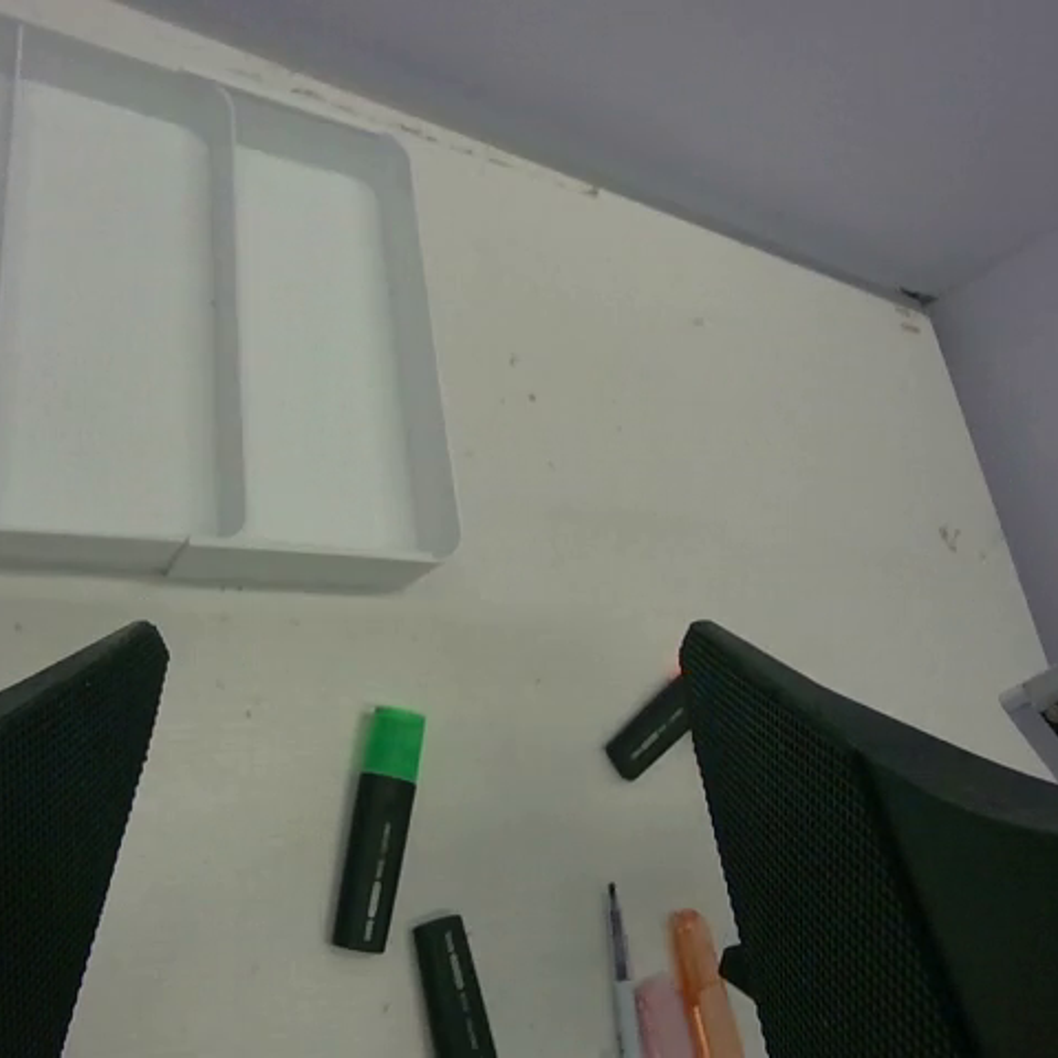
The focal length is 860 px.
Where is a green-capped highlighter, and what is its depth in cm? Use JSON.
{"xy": [384, 803], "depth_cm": 38.4}
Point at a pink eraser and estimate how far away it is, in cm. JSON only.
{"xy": [657, 1001], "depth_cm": 42.3}
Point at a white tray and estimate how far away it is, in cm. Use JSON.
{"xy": [89, 303], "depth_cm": 41.0}
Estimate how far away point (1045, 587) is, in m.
0.798
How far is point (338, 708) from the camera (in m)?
0.406
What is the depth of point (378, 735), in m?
0.398
